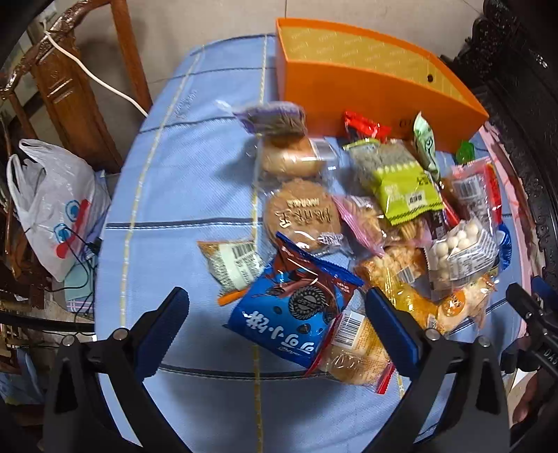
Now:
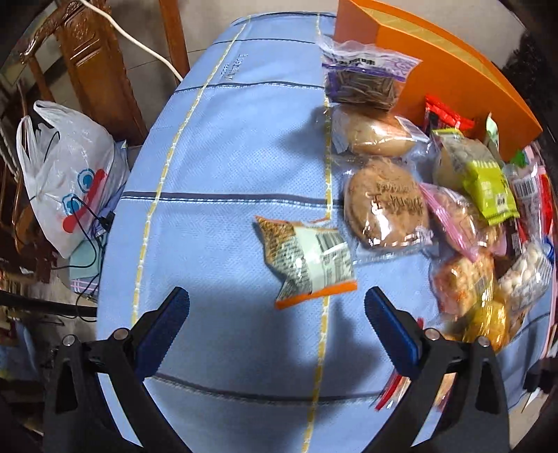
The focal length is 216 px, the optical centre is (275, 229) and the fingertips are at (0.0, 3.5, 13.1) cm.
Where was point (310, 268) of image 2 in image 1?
[229, 271]
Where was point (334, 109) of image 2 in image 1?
[259, 139]
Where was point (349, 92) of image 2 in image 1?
[262, 128]
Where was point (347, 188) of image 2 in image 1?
[265, 208]
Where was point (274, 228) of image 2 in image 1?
[206, 247]
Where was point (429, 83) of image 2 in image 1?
[350, 97]
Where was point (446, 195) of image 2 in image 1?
[352, 202]
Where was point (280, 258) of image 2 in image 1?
[213, 267]
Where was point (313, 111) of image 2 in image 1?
[246, 142]
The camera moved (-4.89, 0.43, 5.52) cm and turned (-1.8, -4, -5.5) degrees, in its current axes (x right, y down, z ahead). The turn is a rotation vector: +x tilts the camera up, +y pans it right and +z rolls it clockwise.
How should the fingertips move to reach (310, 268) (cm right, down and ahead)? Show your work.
Same point in image 1: (229, 271)
Lens distortion: small
Without the rotation = (229, 271) rotated by (1.8, 4, 5.5) degrees = (241, 260)
Shift in x = 241 - 310 = -69 px
Pixels from centre = 241 - 275 = -34 px
Depth = (focal length × move right - pixels from centre × move ahead) / shift = (216 × (-4.89) - (-34) × 5.52) / (-69) = (-1056.24 - (-187.68)) / (-69) = -868.56 / (-69) = 12.6 cm
Right of the camera = (x - centre x) × depth / focal length = (310 - 275) × 12.6 / 216 = 2.0 cm
Down from the camera = (y - centre y) × depth / focal length = (268 - 229) × 12.6 / 216 = 2.3 cm
Offset = (right, down, depth) - fingertips = (2.0, 2.3, 12.6) - (0.0, 3.5, 13.1) = (2.0, -1.2, -0.5) cm
Is that point where the fingertips would close? maybe
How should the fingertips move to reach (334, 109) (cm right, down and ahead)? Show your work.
Same point in image 1: (259, 139)
Lens distortion: too large to triangulate
Estimated depth ≈ 16.8 cm
Right of the camera ≈ 5.4 cm
Down from the camera ≈ -10.9 cm
Offset = (right, down, depth) - fingertips = (5.4, -10.9, 16.8) - (0.0, 3.5, 13.1) = (5.4, -14.4, 3.7) cm
Is that point where the fingertips would close? no
